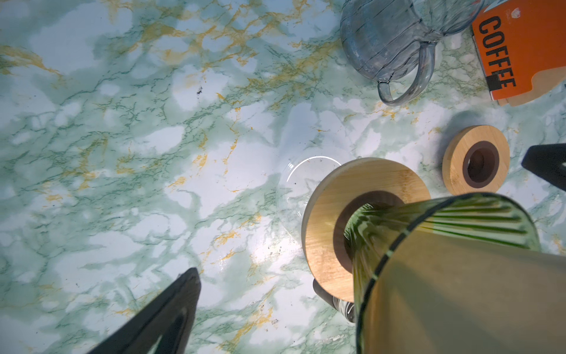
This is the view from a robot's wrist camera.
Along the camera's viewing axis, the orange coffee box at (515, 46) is 23.7 centimetres out.
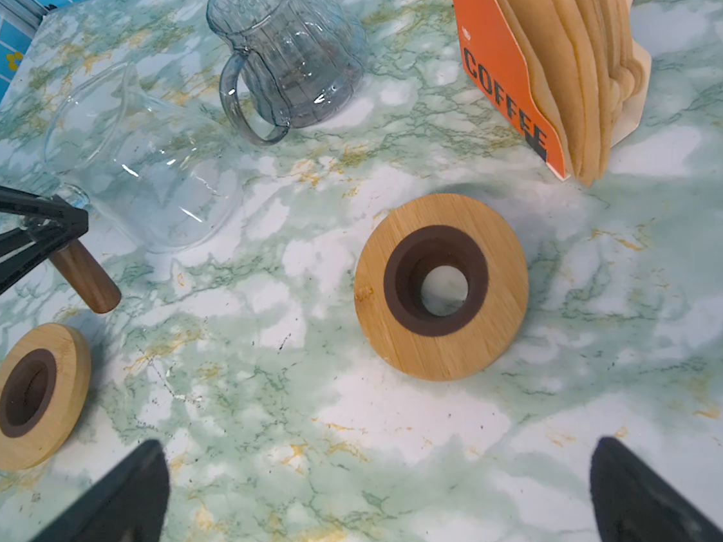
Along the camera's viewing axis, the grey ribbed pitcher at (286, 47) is 28.7 centimetres out.
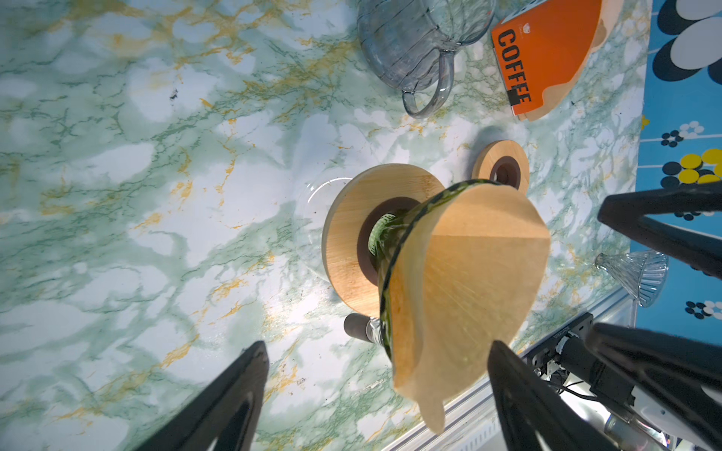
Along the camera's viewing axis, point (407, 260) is 9.5 centimetres out.
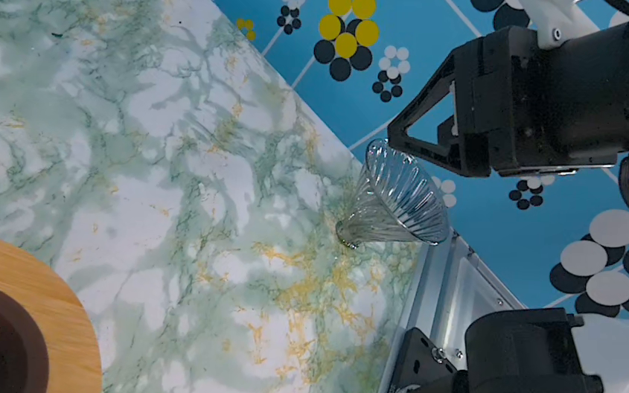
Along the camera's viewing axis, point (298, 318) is 42.1 centimetres out.
